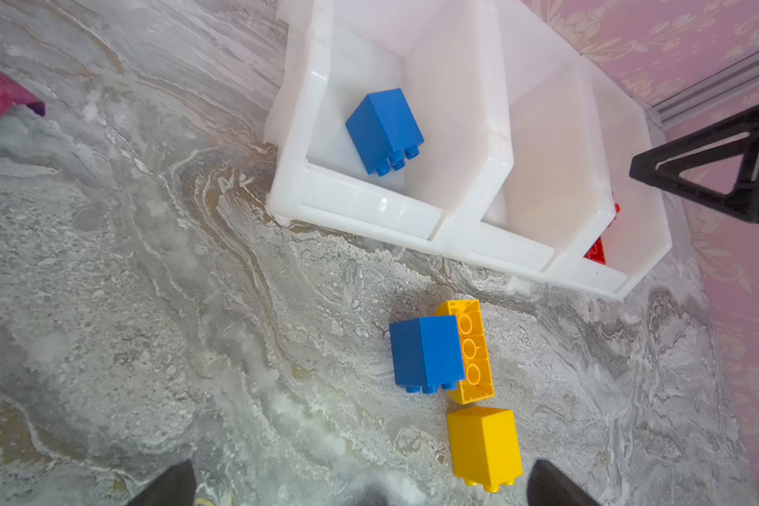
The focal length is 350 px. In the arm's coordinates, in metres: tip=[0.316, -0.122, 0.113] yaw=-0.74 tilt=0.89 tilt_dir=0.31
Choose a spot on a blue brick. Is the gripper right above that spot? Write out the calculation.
Blue brick: at (428, 361)
Spot straight below the gripper: (259, 435)
Offset right in the picture ≈ 0.088 m
Offset up in the picture ≈ 0.036 m
Picture right, in the arm's axes = (cos(yaw), sin(yaw)) = (cos(-0.74), sin(-0.74)) = (0.738, -0.674)
Picture up, in the arm's axes = (-sin(yaw), cos(yaw)) = (0.674, 0.738)
Move = offset right · picture right + offset up · picture up = 0.088 · (0.738, -0.674) + 0.036 · (0.674, 0.738) = (0.089, -0.033) m
Target = tip + move = (0.316, -0.122) + (0.089, -0.033) = (0.405, -0.155) m
Distance to move = √(0.089² + (-0.033)²) = 0.095 m
Lined up (within 0.02 m)? 0.095 ≥ 0.02, so no
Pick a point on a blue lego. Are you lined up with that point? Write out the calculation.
Blue lego: at (383, 129)
Spot straight below the gripper: (259, 435)
Offset right in the picture ≈ 0.055 m
Offset up in the picture ≈ 0.171 m
Picture right, in the arm's axes = (cos(yaw), sin(yaw)) = (cos(-0.74), sin(-0.74)) = (0.738, -0.674)
Picture up, in the arm's axes = (-sin(yaw), cos(yaw)) = (0.674, 0.738)
Move = offset right · picture right + offset up · picture up = 0.055 · (0.738, -0.674) + 0.171 · (0.674, 0.738) = (0.156, 0.089) m
Target = tip + move = (0.316, -0.122) + (0.156, 0.089) = (0.472, -0.033) m
Distance to move = √(0.156² + 0.089²) = 0.180 m
Lined up (within 0.02 m)? 0.180 ≥ 0.02, so no
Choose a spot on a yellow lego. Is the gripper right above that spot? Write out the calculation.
Yellow lego: at (483, 434)
Spot straight below the gripper: (259, 435)
Offset right in the picture ≈ 0.131 m
Offset up in the picture ≈ -0.005 m
Picture right, in the arm's axes = (cos(yaw), sin(yaw)) = (cos(-0.74), sin(-0.74)) = (0.738, -0.674)
Picture up, in the arm's axes = (-sin(yaw), cos(yaw)) = (0.674, 0.738)
Move = offset right · picture right + offset up · picture up = 0.131 · (0.738, -0.674) + (-0.005) · (0.674, 0.738) = (0.093, -0.092) m
Target = tip + move = (0.316, -0.122) + (0.093, -0.092) = (0.409, -0.214) m
Distance to move = √(0.093² + (-0.092)²) = 0.131 m
Lined up (within 0.02 m)? 0.131 ≥ 0.02, so no
